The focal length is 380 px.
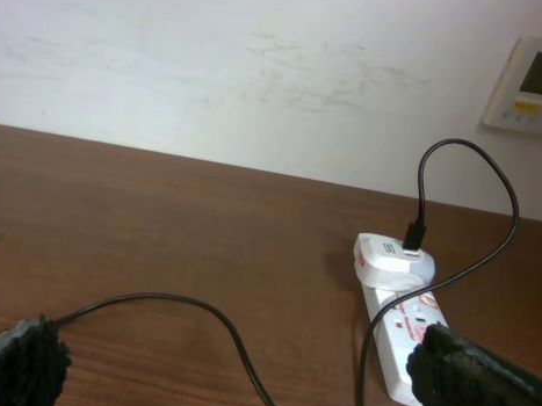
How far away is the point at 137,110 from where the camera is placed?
0.594m

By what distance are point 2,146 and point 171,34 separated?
1.002 feet

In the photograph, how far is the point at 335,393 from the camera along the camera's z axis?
0.288 metres

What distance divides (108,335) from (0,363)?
0.806 ft

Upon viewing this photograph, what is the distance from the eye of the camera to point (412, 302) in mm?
358

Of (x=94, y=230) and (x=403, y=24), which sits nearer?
(x=94, y=230)

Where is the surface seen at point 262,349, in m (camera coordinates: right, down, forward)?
(-0.007, 0.120, 0.308)

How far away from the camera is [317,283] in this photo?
0.400 m

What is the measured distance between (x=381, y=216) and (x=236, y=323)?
32.1cm

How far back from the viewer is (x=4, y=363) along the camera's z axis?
0.069m

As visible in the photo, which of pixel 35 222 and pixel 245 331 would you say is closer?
pixel 245 331

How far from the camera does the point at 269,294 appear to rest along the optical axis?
37.0 cm

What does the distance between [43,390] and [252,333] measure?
25.3 centimetres

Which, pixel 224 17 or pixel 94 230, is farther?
pixel 224 17

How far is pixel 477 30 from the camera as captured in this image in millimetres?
541

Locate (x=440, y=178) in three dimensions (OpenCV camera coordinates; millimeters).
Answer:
(278, -41, 642)

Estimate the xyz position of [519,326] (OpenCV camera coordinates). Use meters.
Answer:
(0.254, 0.127, 0.405)

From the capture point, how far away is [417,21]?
1.759 ft

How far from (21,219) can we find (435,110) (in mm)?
583

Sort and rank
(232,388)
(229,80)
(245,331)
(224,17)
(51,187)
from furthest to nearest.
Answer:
(229,80) > (224,17) > (51,187) > (245,331) > (232,388)

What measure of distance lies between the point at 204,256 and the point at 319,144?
0.995ft

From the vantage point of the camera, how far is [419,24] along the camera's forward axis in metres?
0.538

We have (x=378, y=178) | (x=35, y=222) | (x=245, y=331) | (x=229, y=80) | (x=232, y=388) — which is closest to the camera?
(x=232, y=388)
